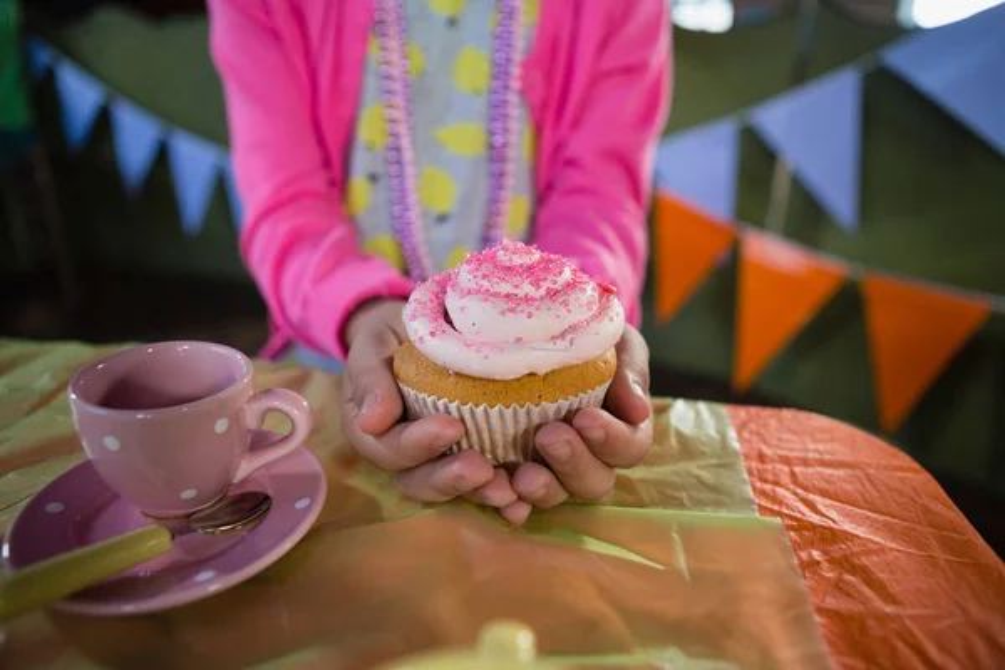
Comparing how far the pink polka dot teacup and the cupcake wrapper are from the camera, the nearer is the pink polka dot teacup.
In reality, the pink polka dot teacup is 3.0 inches wide.
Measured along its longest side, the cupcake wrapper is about 2.8 inches.
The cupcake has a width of 3.0 inches.
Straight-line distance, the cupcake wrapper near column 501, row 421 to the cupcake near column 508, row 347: 1.1 inches.
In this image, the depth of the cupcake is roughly 13.7 inches.
